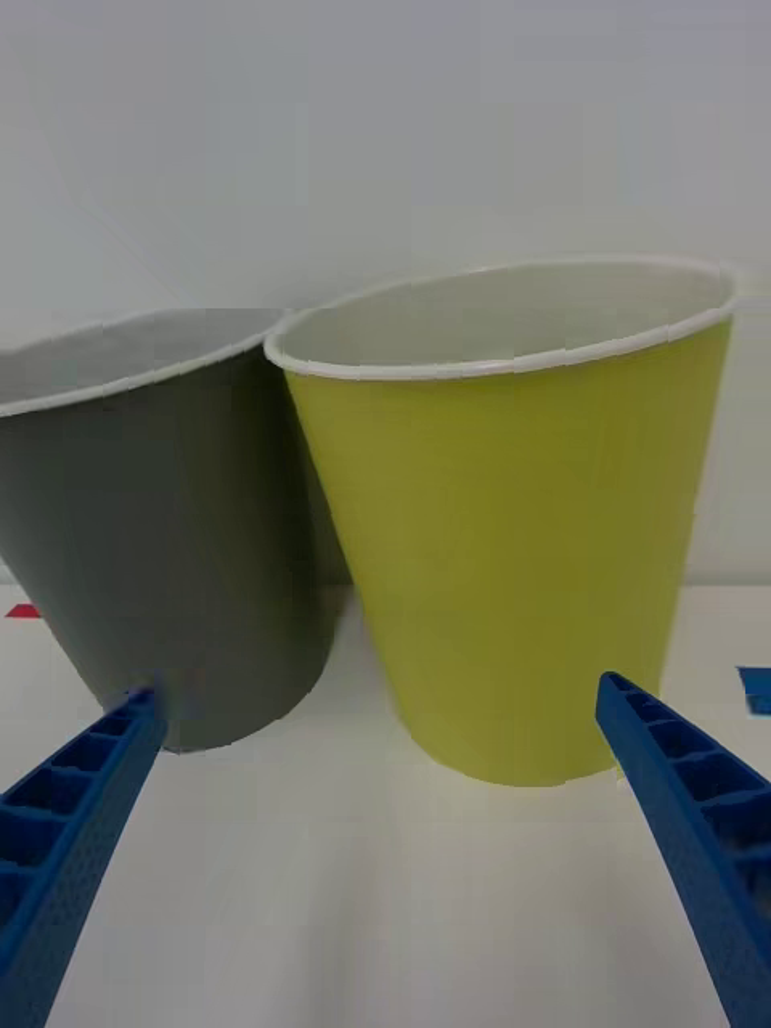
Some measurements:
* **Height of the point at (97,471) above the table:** 0.191 m
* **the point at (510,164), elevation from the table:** 0.281 m
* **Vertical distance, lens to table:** 0.282 m
